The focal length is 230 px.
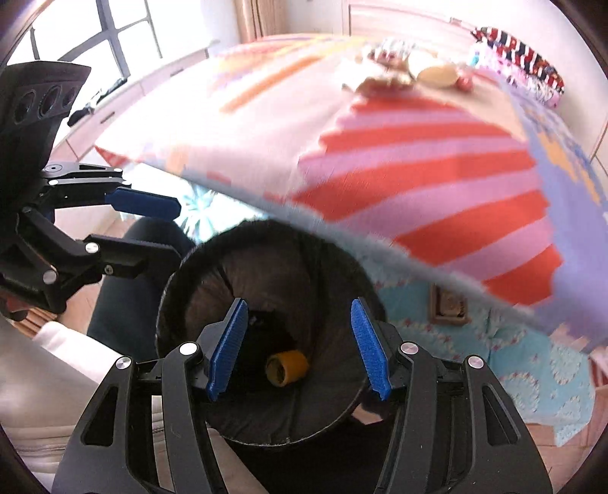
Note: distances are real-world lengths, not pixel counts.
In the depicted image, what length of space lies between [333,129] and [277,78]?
0.14 meters

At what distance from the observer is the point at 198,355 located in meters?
0.07

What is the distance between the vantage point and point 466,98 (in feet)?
0.58

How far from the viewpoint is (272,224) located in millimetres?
242

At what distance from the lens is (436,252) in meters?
0.11

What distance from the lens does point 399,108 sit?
0.16 meters

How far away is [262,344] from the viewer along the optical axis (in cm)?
30.5

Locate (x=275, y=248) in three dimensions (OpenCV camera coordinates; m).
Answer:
(-0.032, 0.000, 0.264)

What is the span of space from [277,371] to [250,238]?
178 mm

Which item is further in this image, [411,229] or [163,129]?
[163,129]

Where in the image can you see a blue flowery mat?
[505, 353]

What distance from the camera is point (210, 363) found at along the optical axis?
2.69 inches

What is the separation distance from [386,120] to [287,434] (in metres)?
0.28

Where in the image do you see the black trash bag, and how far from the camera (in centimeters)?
[334, 395], 18.8 centimeters

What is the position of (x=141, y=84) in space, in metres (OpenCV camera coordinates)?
(-0.984, -0.995, 0.894)

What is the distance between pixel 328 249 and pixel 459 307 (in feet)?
0.89

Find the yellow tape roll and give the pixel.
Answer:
(285,368)

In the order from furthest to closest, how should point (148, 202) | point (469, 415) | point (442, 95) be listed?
point (442, 95) > point (148, 202) > point (469, 415)

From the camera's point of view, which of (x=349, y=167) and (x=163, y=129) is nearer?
(x=349, y=167)

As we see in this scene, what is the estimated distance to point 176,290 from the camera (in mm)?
239
